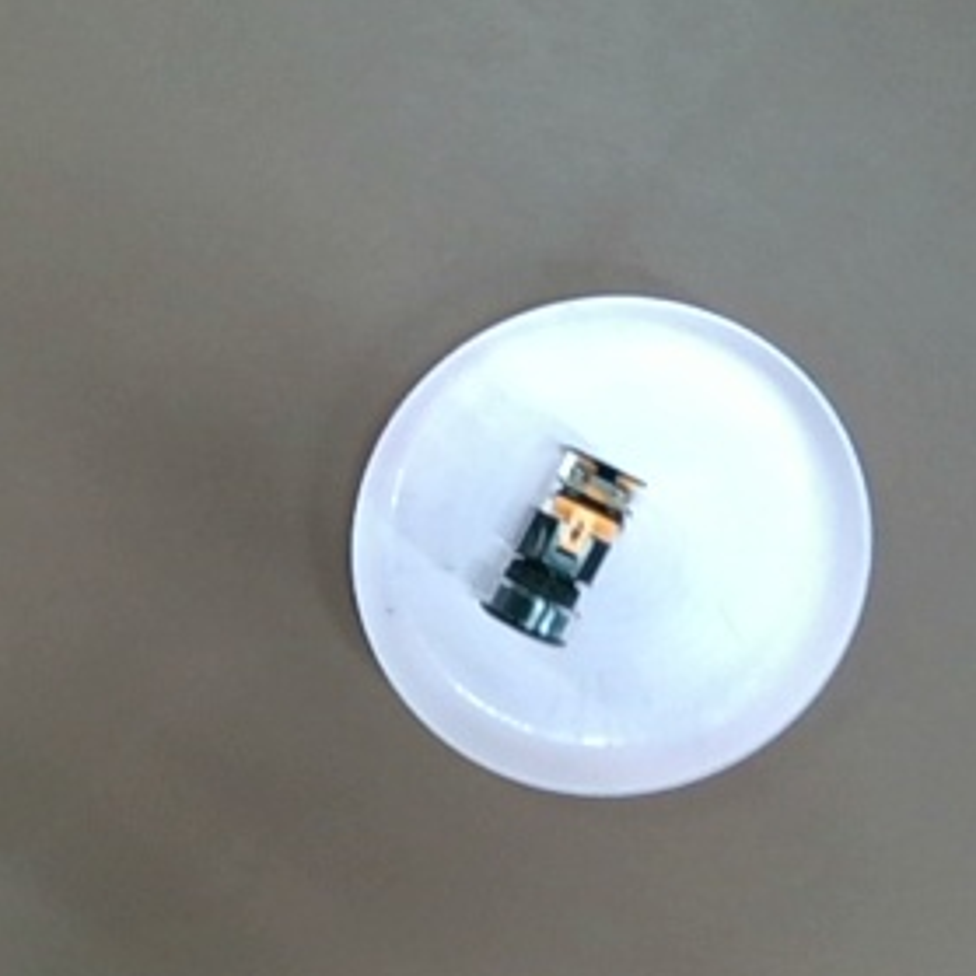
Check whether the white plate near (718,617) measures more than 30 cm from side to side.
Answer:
Nope
